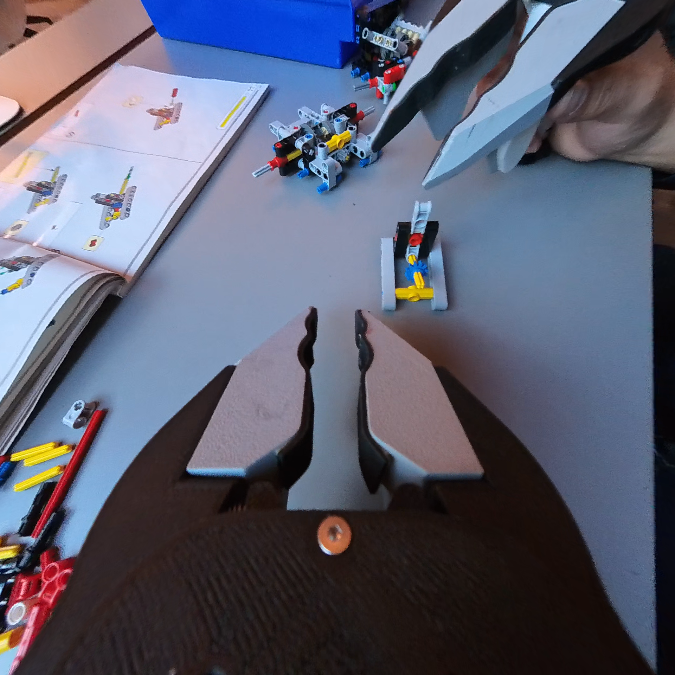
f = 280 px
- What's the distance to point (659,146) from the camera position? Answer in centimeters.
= 20.5
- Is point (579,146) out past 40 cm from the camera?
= No.
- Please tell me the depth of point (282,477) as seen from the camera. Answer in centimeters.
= 7.1
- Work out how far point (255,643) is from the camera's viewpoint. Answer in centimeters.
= 3.9
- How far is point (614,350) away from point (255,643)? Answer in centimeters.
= 21.8
